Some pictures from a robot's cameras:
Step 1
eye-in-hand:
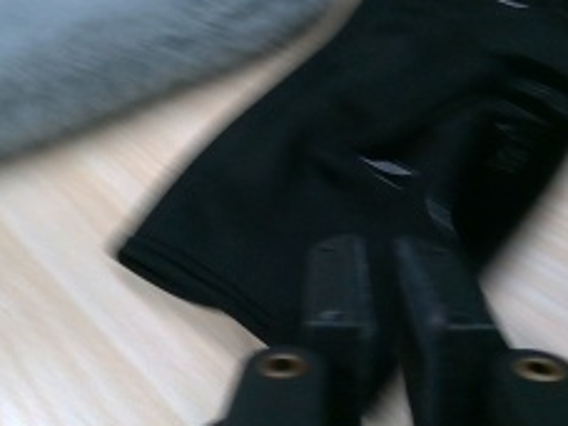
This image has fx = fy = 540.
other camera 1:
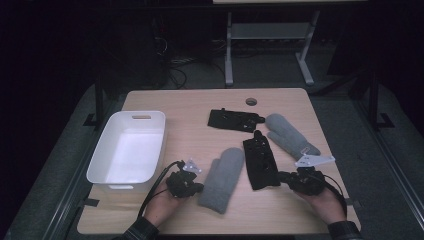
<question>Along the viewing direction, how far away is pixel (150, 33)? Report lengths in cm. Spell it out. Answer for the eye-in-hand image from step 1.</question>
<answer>twenty centimetres</answer>
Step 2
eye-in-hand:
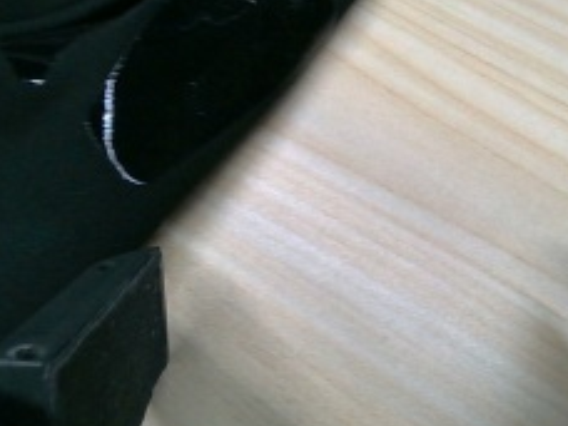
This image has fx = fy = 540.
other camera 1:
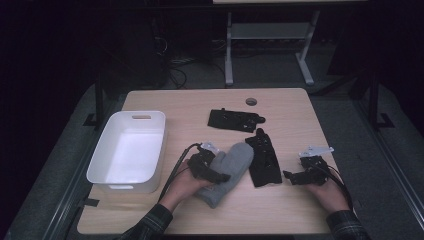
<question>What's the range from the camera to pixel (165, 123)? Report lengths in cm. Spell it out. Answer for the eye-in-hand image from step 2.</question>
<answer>eleven centimetres</answer>
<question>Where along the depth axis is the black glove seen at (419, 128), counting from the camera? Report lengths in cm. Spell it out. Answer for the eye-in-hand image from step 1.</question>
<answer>sixteen centimetres</answer>
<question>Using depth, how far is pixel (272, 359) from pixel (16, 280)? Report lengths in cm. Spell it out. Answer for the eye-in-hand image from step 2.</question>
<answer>five centimetres</answer>
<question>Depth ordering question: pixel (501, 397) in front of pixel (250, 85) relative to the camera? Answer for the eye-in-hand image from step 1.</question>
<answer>yes</answer>
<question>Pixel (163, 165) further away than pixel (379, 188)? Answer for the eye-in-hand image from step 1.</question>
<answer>yes</answer>
